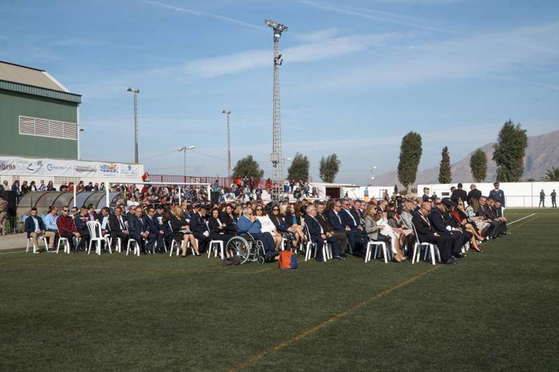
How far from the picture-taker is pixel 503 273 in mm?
10633

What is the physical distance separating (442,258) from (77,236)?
10238 mm

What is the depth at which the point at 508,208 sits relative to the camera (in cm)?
4916

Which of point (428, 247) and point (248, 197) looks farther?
point (248, 197)

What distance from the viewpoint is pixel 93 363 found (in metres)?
5.52

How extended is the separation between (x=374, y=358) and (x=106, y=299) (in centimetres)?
487

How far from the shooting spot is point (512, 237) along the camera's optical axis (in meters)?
18.5

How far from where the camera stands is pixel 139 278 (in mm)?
11102

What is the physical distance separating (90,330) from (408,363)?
12.1 ft

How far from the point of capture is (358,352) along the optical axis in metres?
5.69

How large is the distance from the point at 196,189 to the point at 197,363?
1011 inches

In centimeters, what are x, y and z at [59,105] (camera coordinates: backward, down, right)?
(-4088, -560, -1532)

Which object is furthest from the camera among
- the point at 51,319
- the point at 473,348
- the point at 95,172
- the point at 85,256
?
the point at 95,172

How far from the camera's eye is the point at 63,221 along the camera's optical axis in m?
17.0

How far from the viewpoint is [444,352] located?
5641 mm

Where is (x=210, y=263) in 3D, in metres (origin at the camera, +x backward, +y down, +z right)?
(-13.32, 1.75, -1.57)

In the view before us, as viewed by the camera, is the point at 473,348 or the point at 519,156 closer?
the point at 473,348

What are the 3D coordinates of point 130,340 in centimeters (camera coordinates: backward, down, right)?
(-633, 167, -161)

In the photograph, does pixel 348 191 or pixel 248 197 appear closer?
pixel 248 197

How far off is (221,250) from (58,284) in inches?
174

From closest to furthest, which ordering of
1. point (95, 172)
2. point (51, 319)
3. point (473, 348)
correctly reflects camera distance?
1. point (473, 348)
2. point (51, 319)
3. point (95, 172)

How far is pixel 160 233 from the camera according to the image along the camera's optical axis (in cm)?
1580

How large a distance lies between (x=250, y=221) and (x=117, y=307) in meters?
5.78
